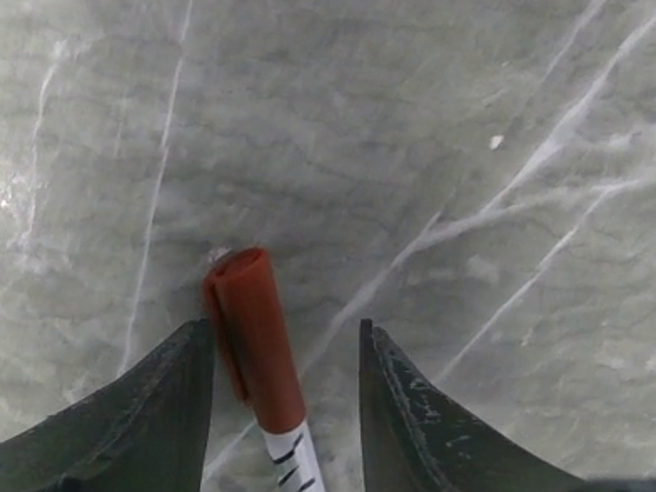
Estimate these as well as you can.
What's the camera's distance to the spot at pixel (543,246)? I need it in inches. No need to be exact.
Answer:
6 inches.
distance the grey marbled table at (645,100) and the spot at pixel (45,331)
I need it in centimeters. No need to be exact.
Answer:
14 centimeters.
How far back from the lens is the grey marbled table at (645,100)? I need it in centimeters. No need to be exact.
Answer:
16 centimeters.
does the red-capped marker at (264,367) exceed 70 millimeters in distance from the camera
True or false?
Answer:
True.
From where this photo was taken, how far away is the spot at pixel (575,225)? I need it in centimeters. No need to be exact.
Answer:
16 centimeters.
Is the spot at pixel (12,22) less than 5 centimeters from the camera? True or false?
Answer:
False.
